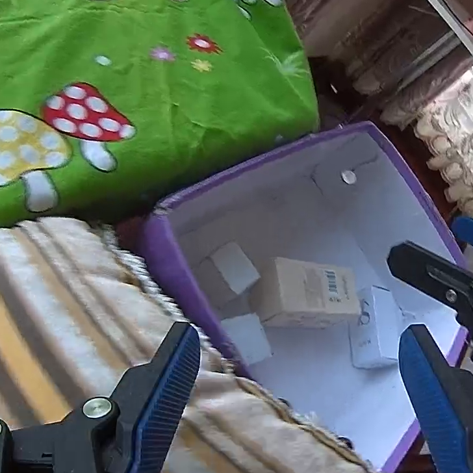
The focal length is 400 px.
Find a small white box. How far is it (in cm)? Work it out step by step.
Pixel: (374, 333)
Edges: (375, 286), (375, 367)
Span in the image = 367 - 286 = 81 px
Physical span ≈ 8.9 cm
Distance = focal length · physical span / span in the image = 400 · 8.9 / 81 = 44.0 cm
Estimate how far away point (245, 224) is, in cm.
40.6
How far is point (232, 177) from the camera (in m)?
0.28
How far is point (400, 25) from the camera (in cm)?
149.6
